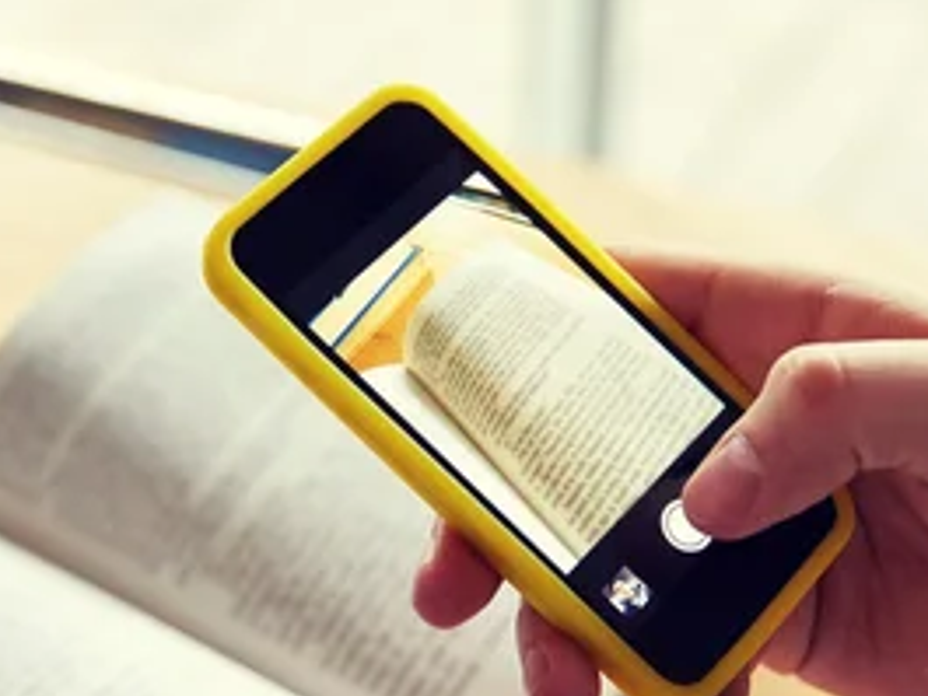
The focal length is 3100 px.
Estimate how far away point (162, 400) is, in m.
0.651
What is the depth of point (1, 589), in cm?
62.1
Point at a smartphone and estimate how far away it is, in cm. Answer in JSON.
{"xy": [516, 389], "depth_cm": 56.2}
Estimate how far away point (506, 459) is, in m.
0.553
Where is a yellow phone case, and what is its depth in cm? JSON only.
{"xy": [442, 477], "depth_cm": 54.5}
